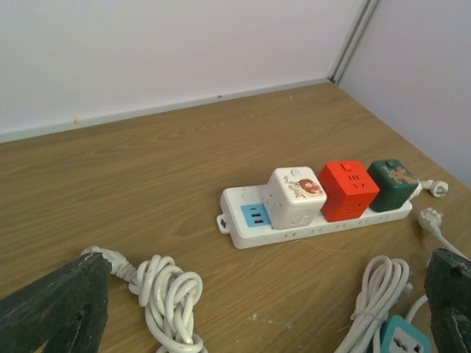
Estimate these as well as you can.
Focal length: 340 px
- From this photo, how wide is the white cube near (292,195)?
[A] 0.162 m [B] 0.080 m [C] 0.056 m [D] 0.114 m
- B
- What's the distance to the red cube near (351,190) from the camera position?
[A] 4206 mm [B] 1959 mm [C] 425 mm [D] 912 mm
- C
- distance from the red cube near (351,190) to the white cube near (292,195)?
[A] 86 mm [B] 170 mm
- A
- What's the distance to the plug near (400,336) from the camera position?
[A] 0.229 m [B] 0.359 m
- B
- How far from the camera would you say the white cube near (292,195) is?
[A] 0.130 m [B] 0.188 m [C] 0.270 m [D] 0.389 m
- D
